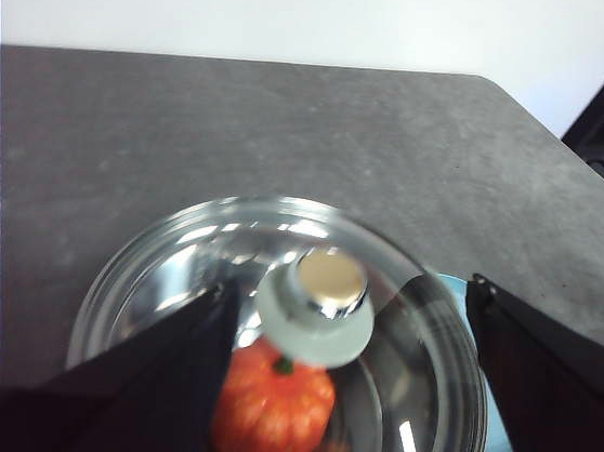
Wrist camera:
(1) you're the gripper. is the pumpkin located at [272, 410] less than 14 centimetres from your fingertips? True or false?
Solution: false
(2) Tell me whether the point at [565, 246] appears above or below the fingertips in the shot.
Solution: above
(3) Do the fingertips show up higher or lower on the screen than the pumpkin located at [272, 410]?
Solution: higher
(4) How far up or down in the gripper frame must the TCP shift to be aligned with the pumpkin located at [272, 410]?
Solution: down 15.3 centimetres
